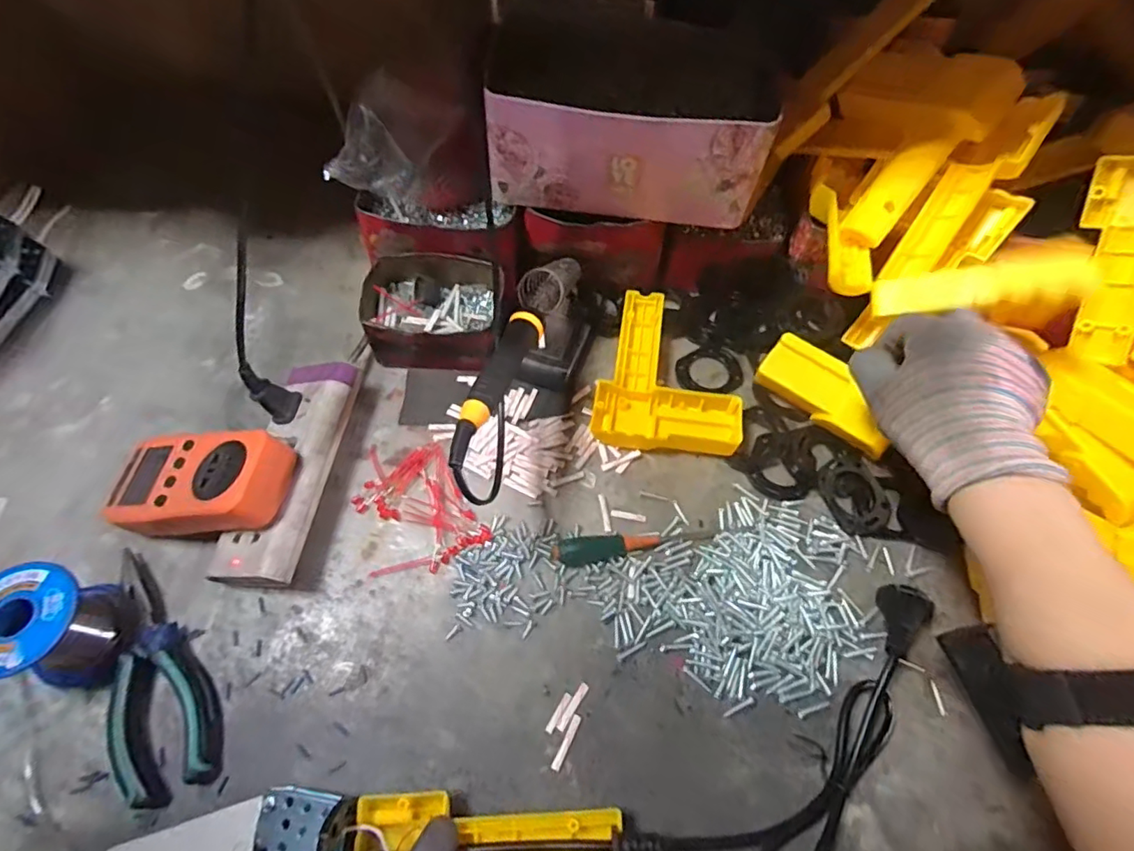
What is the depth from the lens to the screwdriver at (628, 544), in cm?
38.9
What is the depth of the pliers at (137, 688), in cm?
34.5
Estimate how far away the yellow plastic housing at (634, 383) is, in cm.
45.8
